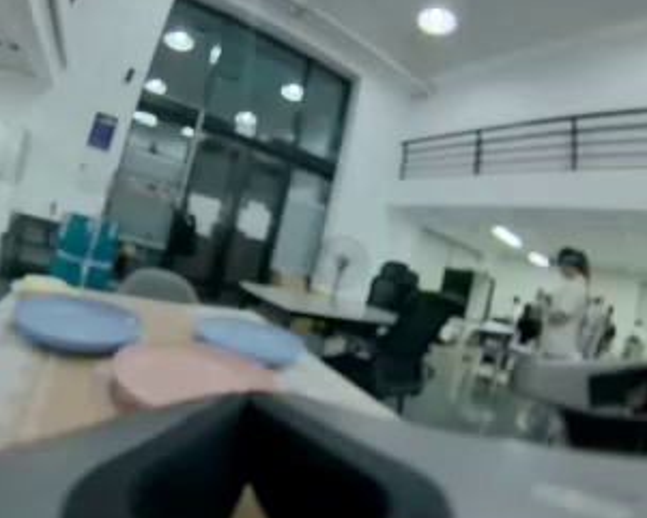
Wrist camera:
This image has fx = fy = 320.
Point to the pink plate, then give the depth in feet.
column 190, row 377, 1.5 ft
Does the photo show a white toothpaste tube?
no
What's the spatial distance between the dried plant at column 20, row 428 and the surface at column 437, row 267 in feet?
not in the image
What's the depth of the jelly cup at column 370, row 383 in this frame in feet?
no jelly cup visible
